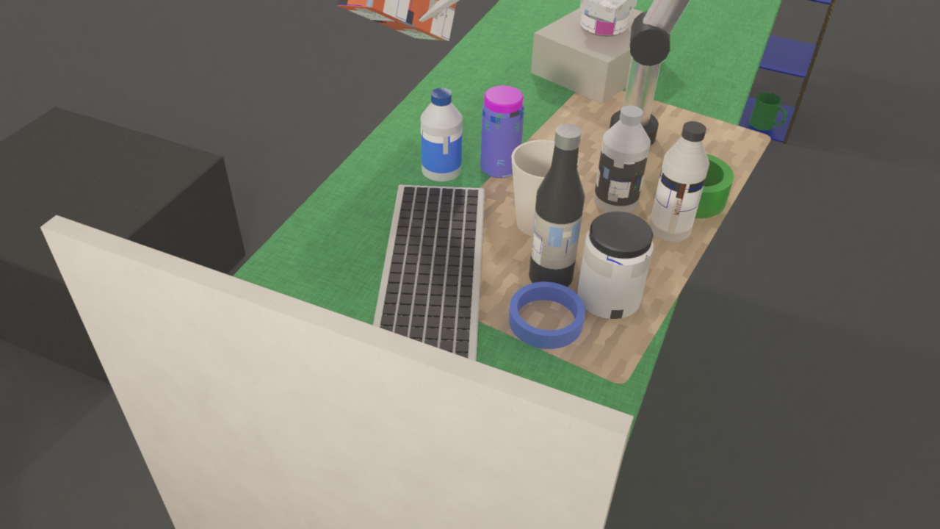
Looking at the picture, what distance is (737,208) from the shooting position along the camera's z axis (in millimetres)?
2535

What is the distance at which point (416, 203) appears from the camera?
116.4 cm

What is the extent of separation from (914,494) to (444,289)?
53.54 inches

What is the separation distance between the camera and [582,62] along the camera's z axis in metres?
1.391

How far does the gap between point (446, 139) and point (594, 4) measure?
1.382 feet

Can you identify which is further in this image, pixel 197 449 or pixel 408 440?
pixel 197 449

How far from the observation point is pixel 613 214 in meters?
0.990

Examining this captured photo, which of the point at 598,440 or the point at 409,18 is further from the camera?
the point at 409,18

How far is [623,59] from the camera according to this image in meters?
1.393

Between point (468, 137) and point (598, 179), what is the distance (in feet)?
0.847

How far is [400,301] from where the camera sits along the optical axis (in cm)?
101.5

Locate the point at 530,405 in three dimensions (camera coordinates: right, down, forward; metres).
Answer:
(0.047, 0.110, 0.622)

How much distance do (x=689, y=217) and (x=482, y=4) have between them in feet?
8.932

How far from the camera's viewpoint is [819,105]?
9.865 feet

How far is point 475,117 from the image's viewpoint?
4.496 feet

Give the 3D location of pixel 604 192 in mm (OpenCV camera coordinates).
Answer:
(196, -106, 1168)

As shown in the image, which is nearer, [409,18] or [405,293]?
[405,293]
